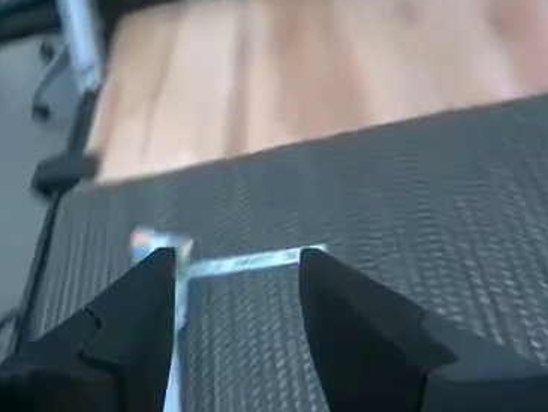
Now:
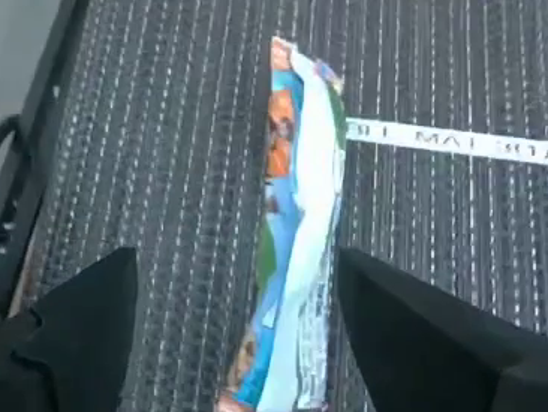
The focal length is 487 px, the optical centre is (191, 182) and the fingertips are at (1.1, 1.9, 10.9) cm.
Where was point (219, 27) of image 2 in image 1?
[122, 233]
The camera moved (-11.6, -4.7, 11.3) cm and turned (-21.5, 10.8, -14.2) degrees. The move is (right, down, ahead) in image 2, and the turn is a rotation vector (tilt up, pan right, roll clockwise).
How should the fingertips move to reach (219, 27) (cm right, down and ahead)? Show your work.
Match in image 1: (122, 233)
Lens distortion: small
Without the rotation = (122, 233) rotated by (21.5, -10.8, 14.2) degrees = (32, 13)
Disparity in x = 32 - 219 = -187 px
Pixels from centre = 32 - 191 = -159 px
Depth = (focal length * move right - pixels from centre * move ahead) / disparity = (487 * (-11.6) - (-159) * 11.3) / (-187) = (-5649.2 - (-1796.7)) / (-187) = -3852.5 / (-187) = 20.6 cm
Right of the camera = (x - centre x) * depth / focal length = (219 - 191) * 20.6 / 487 = 1.2 cm
Down from the camera = (y - centre y) * depth / focal length = (27 - 182) * 20.6 / 487 = -6.6 cm
From the fingertips = (right, down, depth) - fingertips = (1.2, -6.6, 20.6) - (1.1, 1.9, 10.9) = (0.1, -8.5, 9.7) cm
Would closing now pinch that exact spot? no
